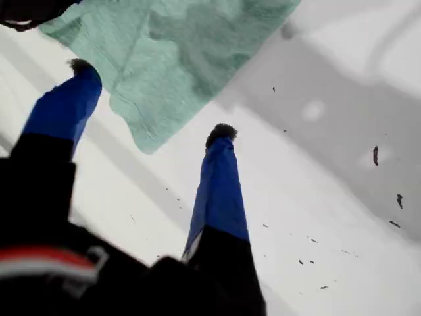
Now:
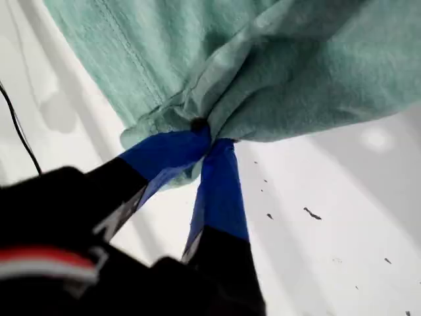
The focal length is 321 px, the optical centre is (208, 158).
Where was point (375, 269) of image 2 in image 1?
[256, 218]
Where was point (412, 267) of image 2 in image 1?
[270, 204]
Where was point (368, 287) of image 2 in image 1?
[262, 236]
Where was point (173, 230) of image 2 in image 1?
[144, 258]
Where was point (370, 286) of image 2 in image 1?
[263, 234]
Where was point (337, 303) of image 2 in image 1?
[258, 262]
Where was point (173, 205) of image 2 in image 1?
[132, 235]
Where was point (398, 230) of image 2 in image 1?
[244, 180]
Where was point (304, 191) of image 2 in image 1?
[187, 180]
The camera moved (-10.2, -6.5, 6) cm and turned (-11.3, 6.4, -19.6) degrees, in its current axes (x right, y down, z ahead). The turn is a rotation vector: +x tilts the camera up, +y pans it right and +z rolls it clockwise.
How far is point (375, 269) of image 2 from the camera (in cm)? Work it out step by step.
Same point in image 1: (256, 218)
Lens distortion: small
Corrected for the turn = (256, 218) rotated by (11.3, -6.4, 19.6) degrees = (208, 161)
Parallax in x = 208 - 375 = -167 px
Pixels from centre = 208 - 208 = 0 px
Depth = (focal length · move right - pixels from centre · move ahead) / parallax = (321 · (-10.2) - 0 · 6) / (-167) = (-3274.2 - 0) / (-167) = -3274.2 / (-167) = 19.6 cm
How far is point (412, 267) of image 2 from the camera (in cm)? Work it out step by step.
Same point in image 1: (270, 204)
Lens distortion: small
Corrected for the turn = (270, 204) rotated by (11.3, -6.4, 19.6) degrees = (226, 153)
Parallax in x = 226 - 412 = -186 px
Pixels from centre = 226 - 208 = 18 px
Depth = (focal length · move right - pixels from centre · move ahead) / parallax = (321 · (-10.2) - 18 · 6) / (-186) = (-3274.2 - 108) / (-186) = -3382.2 / (-186) = 18.2 cm
